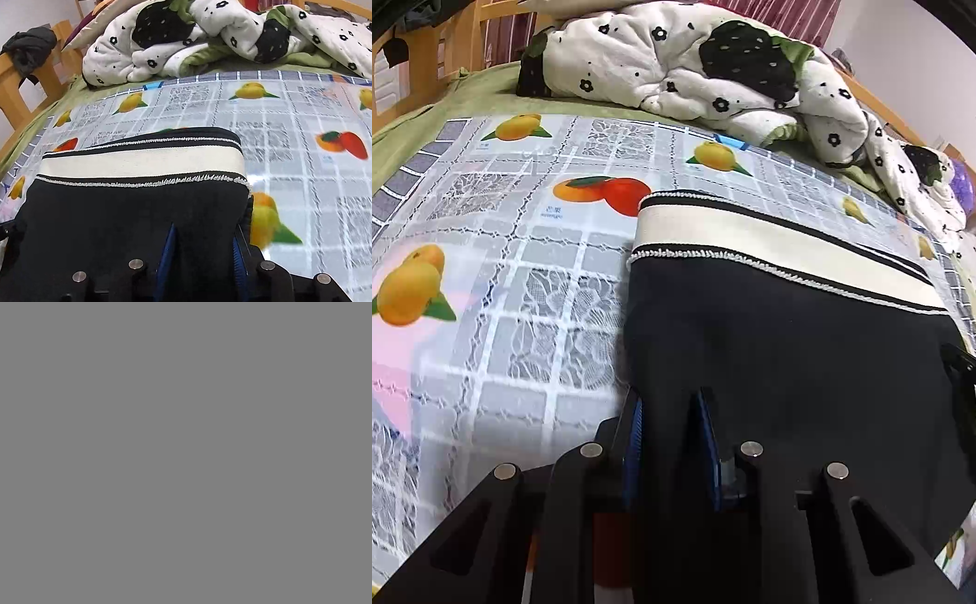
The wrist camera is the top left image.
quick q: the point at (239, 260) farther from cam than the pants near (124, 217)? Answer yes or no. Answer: No
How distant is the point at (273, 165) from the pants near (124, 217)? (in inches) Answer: 6.3 in
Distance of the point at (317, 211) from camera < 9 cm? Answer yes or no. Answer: No
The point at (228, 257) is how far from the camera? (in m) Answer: 0.096 m
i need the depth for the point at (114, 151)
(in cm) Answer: 17.5 cm
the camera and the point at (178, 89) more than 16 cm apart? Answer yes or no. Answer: Yes
